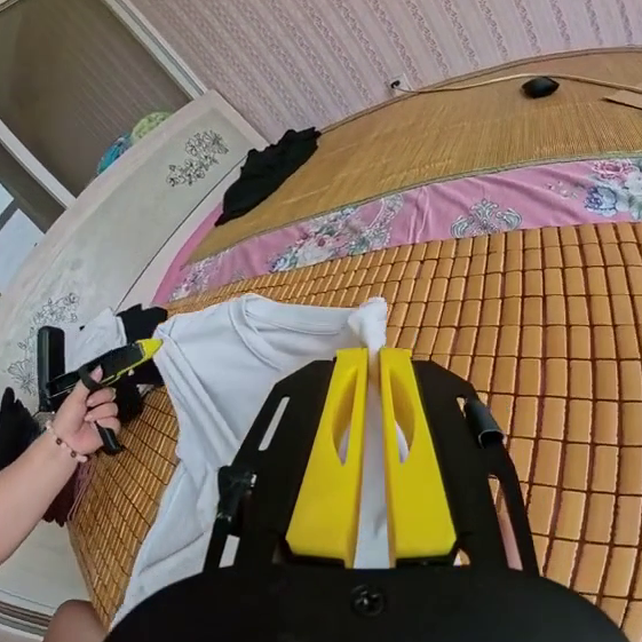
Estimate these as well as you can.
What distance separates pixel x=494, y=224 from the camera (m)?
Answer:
around 0.409 meters
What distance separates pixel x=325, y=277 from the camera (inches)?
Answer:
around 22.7 inches
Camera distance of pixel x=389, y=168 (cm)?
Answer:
around 72.6 centimeters
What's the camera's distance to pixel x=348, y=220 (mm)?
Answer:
around 675 millimeters
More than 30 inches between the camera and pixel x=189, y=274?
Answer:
yes
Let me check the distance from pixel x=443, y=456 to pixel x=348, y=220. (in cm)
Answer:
around 65.6 centimeters
